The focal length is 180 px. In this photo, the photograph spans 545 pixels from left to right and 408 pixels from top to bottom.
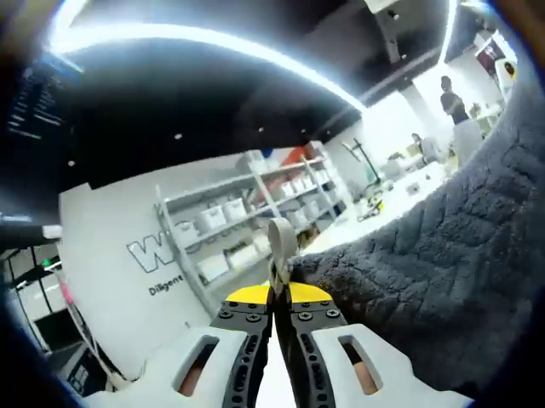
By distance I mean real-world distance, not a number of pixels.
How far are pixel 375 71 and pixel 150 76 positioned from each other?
4.50m

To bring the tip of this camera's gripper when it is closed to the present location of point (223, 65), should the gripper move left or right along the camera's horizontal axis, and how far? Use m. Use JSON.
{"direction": "left", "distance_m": 0.591}

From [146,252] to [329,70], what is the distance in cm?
424.1

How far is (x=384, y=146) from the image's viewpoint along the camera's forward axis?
187.97 inches

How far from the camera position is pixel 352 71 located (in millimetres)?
2806

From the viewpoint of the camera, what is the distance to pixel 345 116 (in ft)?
15.41

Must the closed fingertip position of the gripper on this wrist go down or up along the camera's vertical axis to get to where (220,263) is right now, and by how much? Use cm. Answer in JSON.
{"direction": "down", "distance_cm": 74.1}

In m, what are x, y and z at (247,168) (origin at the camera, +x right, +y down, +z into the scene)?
(-0.485, -0.581, 3.022)

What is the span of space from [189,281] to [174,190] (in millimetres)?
1405

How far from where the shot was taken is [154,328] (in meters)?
1.50

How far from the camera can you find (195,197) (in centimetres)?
227.0

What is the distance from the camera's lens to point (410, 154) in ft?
9.92

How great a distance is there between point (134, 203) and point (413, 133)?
584.3cm

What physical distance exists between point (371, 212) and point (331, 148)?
5.30 metres

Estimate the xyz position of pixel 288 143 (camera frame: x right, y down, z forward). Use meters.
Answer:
(0.334, -1.588, 4.624)

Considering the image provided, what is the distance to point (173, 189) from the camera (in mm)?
2511

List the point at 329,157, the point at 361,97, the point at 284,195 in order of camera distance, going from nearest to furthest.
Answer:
the point at 284,195 < the point at 361,97 < the point at 329,157

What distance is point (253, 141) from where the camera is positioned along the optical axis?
3609 millimetres

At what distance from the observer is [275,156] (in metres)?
4.43

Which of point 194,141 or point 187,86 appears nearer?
point 187,86

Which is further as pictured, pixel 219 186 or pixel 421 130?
pixel 421 130

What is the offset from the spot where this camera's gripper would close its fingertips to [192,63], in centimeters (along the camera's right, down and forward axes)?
(-85.8, -148.5, 115.9)

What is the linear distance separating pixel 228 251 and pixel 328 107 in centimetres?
384.4

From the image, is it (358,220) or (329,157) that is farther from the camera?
(329,157)

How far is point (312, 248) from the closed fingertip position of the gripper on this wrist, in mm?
1164

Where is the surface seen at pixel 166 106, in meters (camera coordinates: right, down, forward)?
(-1.282, -1.127, 1.604)

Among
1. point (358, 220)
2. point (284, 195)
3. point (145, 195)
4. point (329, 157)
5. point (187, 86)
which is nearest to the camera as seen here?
point (358, 220)
